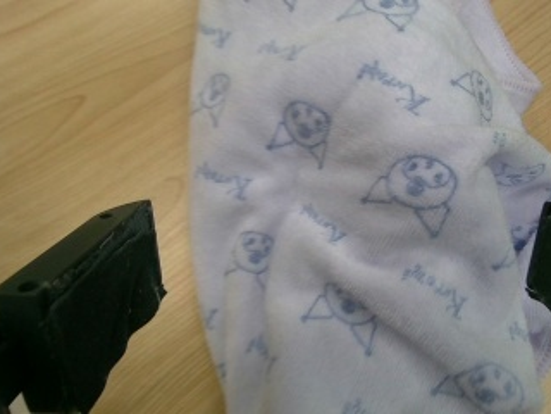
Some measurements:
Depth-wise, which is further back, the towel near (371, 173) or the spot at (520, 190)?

That's the spot at (520, 190).

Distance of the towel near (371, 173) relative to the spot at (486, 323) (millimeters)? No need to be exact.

About 64 millimeters, straight-line.

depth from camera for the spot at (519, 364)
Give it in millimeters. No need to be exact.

Roughly 116 millimeters from the viewpoint.

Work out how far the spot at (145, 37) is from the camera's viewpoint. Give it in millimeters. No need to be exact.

199 millimeters from the camera.

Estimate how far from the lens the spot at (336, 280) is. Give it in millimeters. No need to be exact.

Somewhere near 133 millimeters.

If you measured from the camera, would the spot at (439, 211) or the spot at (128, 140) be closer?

the spot at (439, 211)

